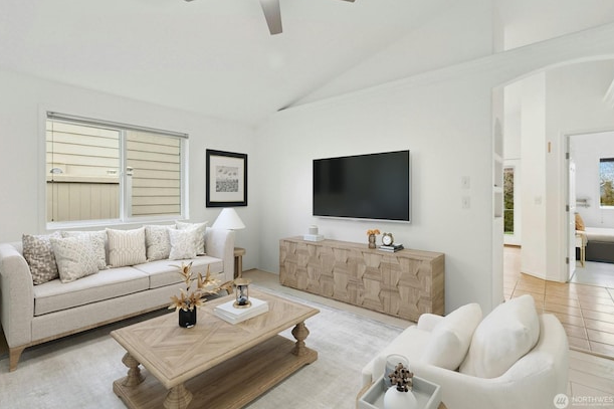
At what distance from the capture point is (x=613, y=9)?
2.87 meters

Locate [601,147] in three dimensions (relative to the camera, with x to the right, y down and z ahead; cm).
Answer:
(644, -125, 673)

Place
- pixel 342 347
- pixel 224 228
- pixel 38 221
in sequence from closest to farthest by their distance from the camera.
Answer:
pixel 342 347
pixel 38 221
pixel 224 228

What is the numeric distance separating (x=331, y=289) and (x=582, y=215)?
684 centimetres

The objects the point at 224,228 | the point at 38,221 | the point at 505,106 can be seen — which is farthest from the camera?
the point at 505,106

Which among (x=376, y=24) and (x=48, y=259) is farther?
(x=376, y=24)

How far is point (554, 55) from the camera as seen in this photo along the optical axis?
2.70 metres

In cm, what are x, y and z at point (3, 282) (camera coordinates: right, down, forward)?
(-236, 61, 238)

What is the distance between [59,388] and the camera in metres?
2.04

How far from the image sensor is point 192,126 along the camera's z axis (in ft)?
14.3

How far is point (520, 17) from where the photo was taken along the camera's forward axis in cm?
338

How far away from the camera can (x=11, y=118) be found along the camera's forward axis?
2.93 metres

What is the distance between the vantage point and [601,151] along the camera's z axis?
22.1ft

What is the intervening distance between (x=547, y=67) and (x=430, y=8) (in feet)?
4.42

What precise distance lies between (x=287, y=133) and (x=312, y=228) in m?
1.63

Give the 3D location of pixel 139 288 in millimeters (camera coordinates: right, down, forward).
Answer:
(-1635, 822, 2986)

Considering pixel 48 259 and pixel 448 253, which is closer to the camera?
pixel 48 259

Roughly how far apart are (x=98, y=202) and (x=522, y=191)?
622cm

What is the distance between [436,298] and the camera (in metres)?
3.06

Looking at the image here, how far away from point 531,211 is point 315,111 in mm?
3747

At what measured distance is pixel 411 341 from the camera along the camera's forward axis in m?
1.79

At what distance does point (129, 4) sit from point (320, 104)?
2.49m

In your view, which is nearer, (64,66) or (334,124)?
(64,66)
